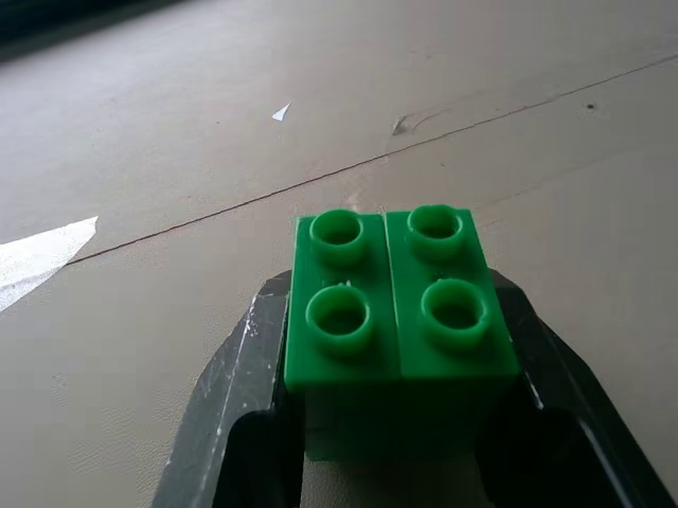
> Determine whether the spot at pixel (x=344, y=157) or the spot at pixel (x=203, y=60) is closer to the camera. Return JSON.
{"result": "spot at pixel (x=344, y=157)"}
> Work out how far the spot at pixel (x=422, y=284) is from the camera's viewpoint. [inches] Return JSON.
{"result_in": 2.7}
> Is the camera closer to the spot at pixel (x=225, y=363) than to the spot at pixel (x=231, y=169)? Return JSON.
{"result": true}
> distance camera the spot at pixel (x=181, y=36)
[inches] Return JSON.
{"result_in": 10.3}
> Tell me how far it is between the spot at pixel (x=203, y=60) and the spot at pixel (x=344, y=157). [inches] Return JSON.
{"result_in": 5.2}
> What's the depth of the spot at pixel (x=290, y=402) in this frame? [inches] Return JSON.
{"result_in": 2.5}
